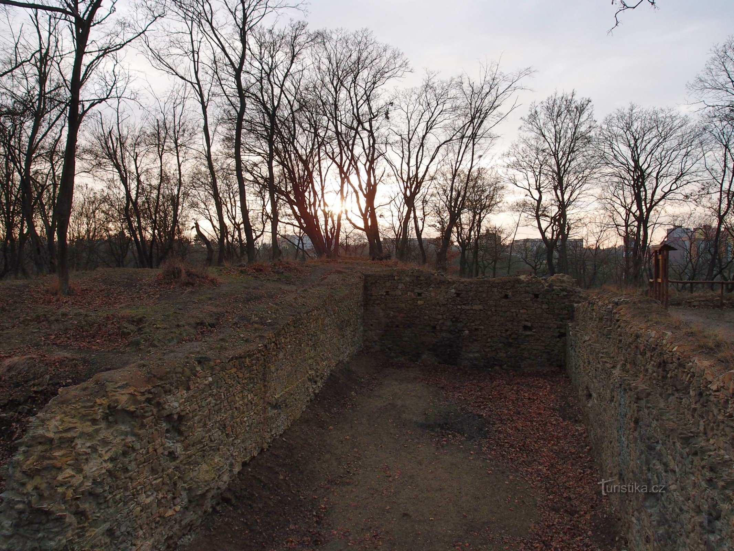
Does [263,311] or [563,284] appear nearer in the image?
[263,311]

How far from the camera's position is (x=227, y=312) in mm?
9523

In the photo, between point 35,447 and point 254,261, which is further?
point 254,261

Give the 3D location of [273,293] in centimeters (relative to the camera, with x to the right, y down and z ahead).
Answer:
(-260, 50, 1173)

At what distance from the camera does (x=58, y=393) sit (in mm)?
5625

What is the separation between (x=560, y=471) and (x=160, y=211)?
2928 cm

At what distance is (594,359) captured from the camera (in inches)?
353

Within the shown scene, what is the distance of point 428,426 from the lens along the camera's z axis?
398 inches

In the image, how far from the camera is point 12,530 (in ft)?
12.8

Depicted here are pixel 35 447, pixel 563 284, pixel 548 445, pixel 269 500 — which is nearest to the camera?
pixel 35 447

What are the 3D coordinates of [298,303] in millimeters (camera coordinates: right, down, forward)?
(-1720, 713, 10633)

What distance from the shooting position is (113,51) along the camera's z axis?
10.8 m

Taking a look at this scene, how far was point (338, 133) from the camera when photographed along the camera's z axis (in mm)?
24312

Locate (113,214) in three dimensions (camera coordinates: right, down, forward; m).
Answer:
(-18.02, -4.36, 30.05)

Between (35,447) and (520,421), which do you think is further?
(520,421)

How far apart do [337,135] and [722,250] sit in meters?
26.8

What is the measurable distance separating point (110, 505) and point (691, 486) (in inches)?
230

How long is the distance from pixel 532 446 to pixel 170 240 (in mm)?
25864

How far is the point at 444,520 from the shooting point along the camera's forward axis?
22.1 feet

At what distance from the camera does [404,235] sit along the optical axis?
2686cm

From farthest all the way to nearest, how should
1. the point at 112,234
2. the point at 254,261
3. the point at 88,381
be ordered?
the point at 112,234 > the point at 254,261 > the point at 88,381

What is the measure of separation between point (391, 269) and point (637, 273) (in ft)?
56.8

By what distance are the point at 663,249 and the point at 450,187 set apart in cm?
2051
